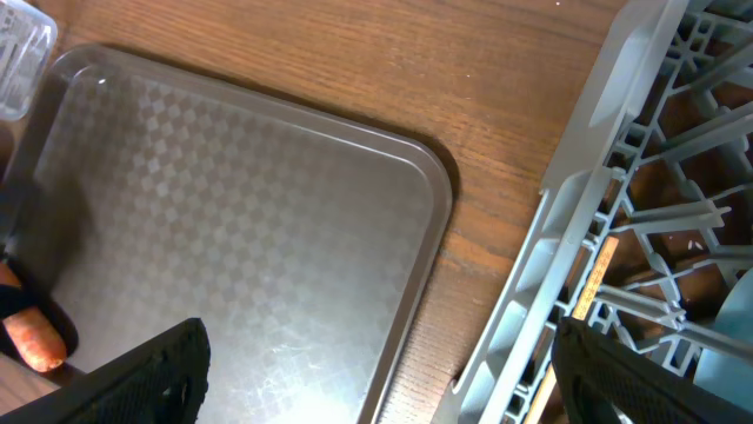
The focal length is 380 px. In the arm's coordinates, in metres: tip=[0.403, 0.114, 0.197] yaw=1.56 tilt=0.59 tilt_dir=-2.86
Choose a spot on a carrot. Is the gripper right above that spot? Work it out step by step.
Carrot: pixel (38, 340)
Going straight down, the gripper lands at: (423, 290)
Gap right in the image ≈ -0.343 m
Gap up in the image ≈ -0.052 m
Image right, in the arm's axes = (cos(yaw), sin(yaw)) = (cos(1.56), sin(1.56)) = (0.011, 1.000)
Image up, in the arm's axes = (-sin(yaw), cos(yaw)) = (-1.000, 0.011)
Move = gap right × image right + gap up × image up = -0.343 × (0.011, 1.000) + (-0.052) × (-1.000, 0.011) = (0.048, -0.344) m
Target = tip + move = (0.403, 0.114) + (0.048, -0.344) = (0.451, -0.230) m
Distance to move = √(0.048² + (-0.344)²) = 0.347 m
Lined up (within 0.02 m)? 0.347 ≥ 0.02, so no
